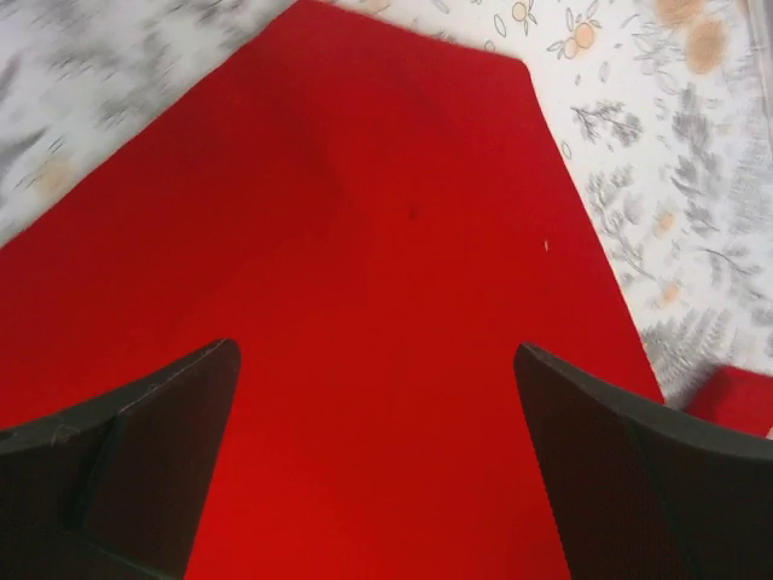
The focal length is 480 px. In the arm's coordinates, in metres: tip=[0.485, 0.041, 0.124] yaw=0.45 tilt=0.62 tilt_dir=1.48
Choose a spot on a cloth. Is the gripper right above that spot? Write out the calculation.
Cloth: pixel (360, 241)
Spot straight below the gripper: (304, 261)
Gap right in the image: about 0.030 m
Gap up in the image: about 0.009 m
Image right, in the arm's axes = (cos(yaw), sin(yaw)) = (cos(0.45), sin(0.45)) = (0.900, 0.435)
Image up, in the arm's axes = (-sin(yaw), cos(yaw)) = (-0.435, 0.900)
Move = gap right * image right + gap up * image up = 0.030 * (0.900, 0.435) + 0.009 * (-0.435, 0.900) = (0.023, 0.021) m
Target = tip + move = (0.485, 0.041) + (0.023, 0.021) = (0.508, 0.062) m
Distance to move = sqrt(0.023^2 + 0.021^2) = 0.031 m
Lined up (within 0.02 m)? 0.031 >= 0.02, so no
